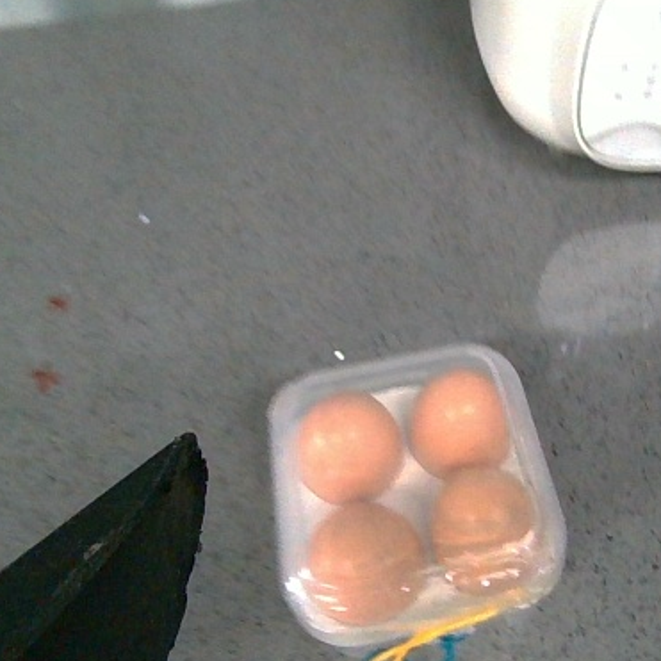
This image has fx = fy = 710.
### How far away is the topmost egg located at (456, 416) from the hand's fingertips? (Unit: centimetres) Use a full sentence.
The gap from the gripper tips to the topmost egg located at (456, 416) is around 16.8 cm.

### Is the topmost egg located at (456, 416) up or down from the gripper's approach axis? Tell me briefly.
Move down.

